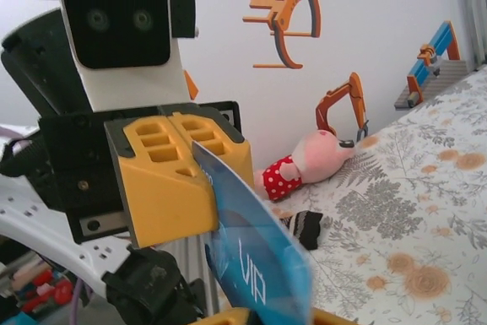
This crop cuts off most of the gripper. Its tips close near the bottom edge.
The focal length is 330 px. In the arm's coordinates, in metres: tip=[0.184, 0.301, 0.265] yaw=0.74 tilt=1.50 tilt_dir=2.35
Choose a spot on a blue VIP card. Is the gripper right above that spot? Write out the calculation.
Blue VIP card: pixel (260, 266)
Spot straight below the gripper: (271, 323)
Error right in the image ~ 0.008 m (measured in the arm's xy plane; from this camera angle, the point appears left of the landing spot)
Error up in the image ~ -0.002 m
Image right, in the arm's axes = (cos(yaw), sin(yaw)) = (cos(0.74), sin(0.74)) = (0.738, 0.674)
Image up, in the arm's axes = (-sin(yaw), cos(yaw)) = (-0.674, 0.738)
Move = error right * image right + error up * image up = 0.008 * (0.738, 0.674) + (-0.002) * (-0.674, 0.738) = (0.007, 0.004) m
Goal = tip + move = (0.184, 0.301) + (0.007, 0.004) = (0.191, 0.305) m
Distance to move = sqrt(0.007**2 + 0.004**2) = 0.008 m
Lined up (within 0.02 m)? 0.008 < 0.02, so yes
